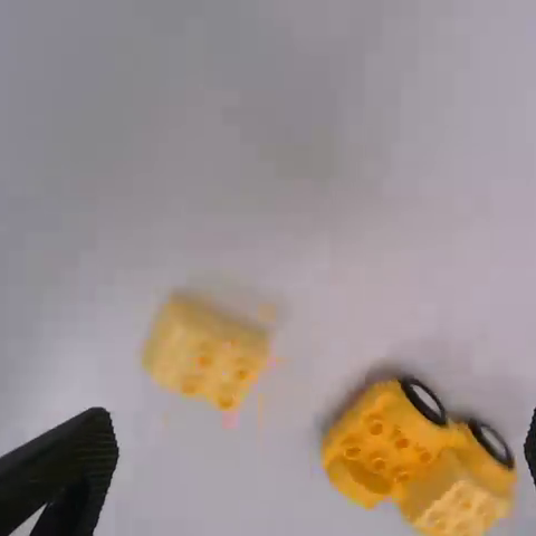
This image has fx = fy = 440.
If a laser dot intended for the paler yellow block at (453, 506) fell on the pale block at (204, 353), would the dot be off to the left or right of where it should be?
1: left 2: right
1
Working rightmost-first in the camera view, which should be grasped before the other, the pale block at (204, 353) or the paler yellow block at (453, 506)?
1: the pale block 2: the paler yellow block
2
Suppose the wrist-camera picture is spun 180 degrees. Of the pale block at (204, 353) or the paler yellow block at (453, 506), which ends up closer to the image's bottom?
1: the paler yellow block 2: the pale block
2
